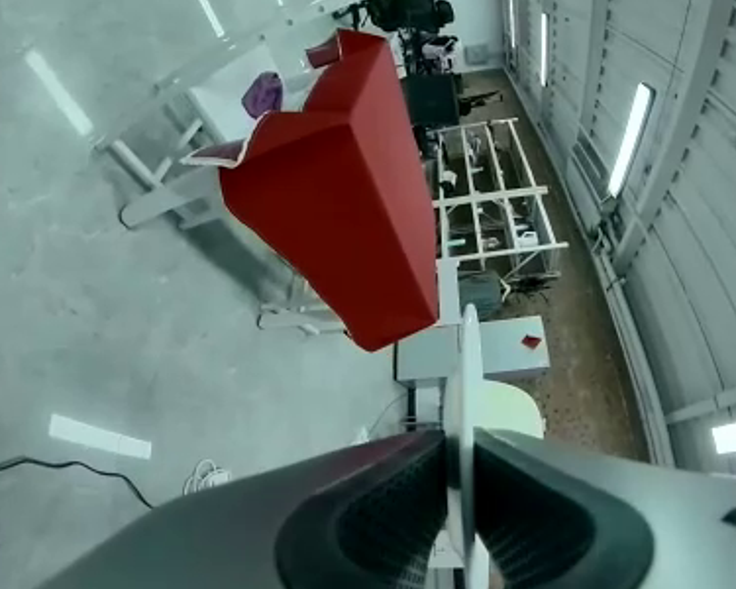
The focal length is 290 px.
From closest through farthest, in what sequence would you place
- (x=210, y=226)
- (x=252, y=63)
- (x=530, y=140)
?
1. (x=252, y=63)
2. (x=210, y=226)
3. (x=530, y=140)

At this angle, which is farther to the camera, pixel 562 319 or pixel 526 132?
pixel 526 132

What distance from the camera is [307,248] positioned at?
71.5cm

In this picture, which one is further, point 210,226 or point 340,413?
point 340,413

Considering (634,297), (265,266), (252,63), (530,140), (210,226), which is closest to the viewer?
(252,63)

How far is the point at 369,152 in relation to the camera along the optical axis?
53.4 centimetres

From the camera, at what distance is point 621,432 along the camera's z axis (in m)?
2.120

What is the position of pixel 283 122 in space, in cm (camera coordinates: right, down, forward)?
(-15.4, -28.6, 47.4)

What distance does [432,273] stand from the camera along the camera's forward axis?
108.7cm

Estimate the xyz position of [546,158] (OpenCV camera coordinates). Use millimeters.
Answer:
(2890, -2356, 4089)

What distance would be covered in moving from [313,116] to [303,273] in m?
0.427

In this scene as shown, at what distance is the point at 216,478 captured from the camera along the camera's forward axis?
927 mm

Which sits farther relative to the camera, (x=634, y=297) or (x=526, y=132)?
(x=526, y=132)

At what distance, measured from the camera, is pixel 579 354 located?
2630 mm

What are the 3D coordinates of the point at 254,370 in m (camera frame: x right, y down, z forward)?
(-0.470, 0.303, 1.217)

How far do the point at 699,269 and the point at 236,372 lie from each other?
3173mm

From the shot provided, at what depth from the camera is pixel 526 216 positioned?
11.603 feet

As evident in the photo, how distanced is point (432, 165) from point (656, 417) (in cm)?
450.8

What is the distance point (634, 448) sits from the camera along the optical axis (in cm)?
199.2

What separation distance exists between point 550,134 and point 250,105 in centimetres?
561.8

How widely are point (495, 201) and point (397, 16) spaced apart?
8.113ft

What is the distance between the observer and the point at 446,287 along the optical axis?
1.444 m

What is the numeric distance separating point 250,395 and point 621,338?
3404 millimetres
